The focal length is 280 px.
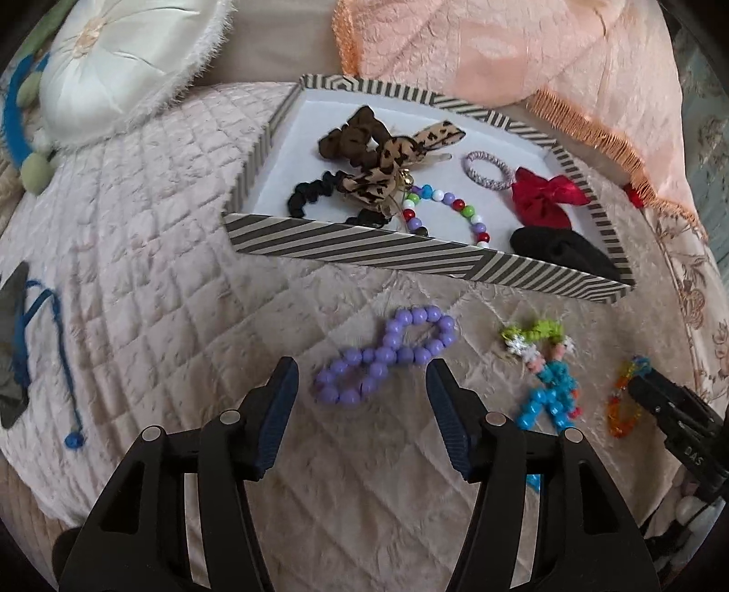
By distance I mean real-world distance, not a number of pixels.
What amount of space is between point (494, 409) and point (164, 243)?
0.238 m

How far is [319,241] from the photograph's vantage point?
0.149m

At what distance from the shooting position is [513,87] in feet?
0.887

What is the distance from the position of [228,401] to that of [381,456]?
0.079 meters

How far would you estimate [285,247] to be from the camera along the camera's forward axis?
15.5cm

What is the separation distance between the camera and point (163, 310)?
13.8cm

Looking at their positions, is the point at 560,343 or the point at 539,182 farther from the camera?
the point at 539,182

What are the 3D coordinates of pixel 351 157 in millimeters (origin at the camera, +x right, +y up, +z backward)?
(-7, 100, -182)

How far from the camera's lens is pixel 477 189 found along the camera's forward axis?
0.726 ft

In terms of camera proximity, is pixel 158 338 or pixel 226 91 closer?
pixel 158 338

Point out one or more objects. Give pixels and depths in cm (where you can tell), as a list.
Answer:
- flat cardboard tray (410,255): 15.5 cm
- purple bead bracelet (387,360)

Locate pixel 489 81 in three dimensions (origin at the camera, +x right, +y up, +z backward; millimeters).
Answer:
(180, 305, -275)

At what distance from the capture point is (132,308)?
0.135m

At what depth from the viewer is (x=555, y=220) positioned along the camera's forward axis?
19.3cm

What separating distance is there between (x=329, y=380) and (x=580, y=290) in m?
0.199

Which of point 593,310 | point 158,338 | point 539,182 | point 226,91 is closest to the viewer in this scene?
point 158,338

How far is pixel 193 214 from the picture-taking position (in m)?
0.176

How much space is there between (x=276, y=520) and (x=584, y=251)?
25.6 cm
